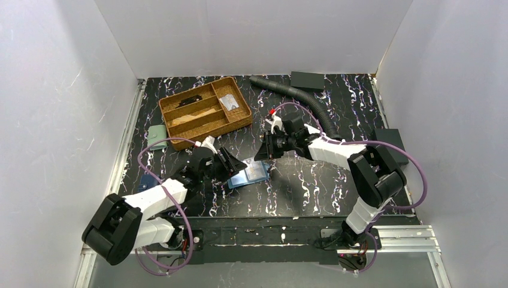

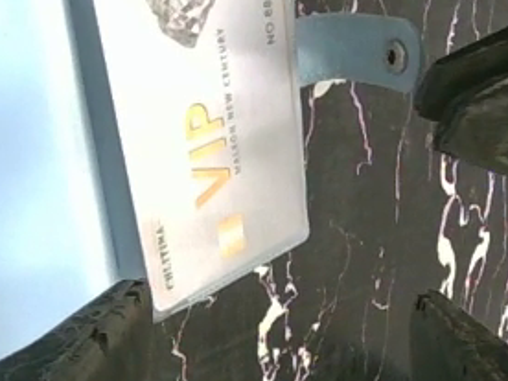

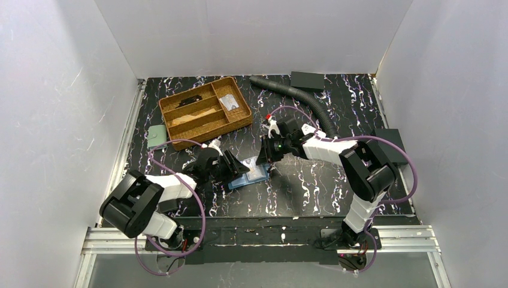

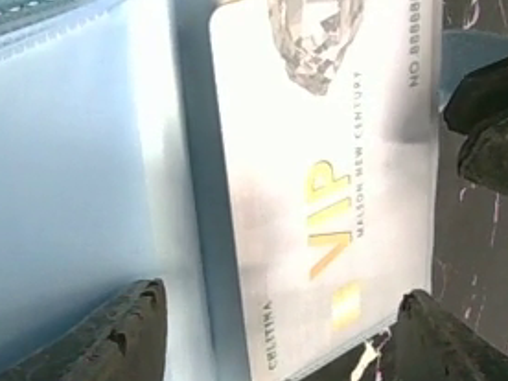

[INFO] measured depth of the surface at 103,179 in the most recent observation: 12.6 centimeters
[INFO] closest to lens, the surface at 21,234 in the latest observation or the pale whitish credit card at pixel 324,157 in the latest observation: The surface at 21,234 in the latest observation
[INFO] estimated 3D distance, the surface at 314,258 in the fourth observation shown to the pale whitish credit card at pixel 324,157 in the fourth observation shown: 2.3 centimeters
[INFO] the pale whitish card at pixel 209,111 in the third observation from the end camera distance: 19.8 centimeters
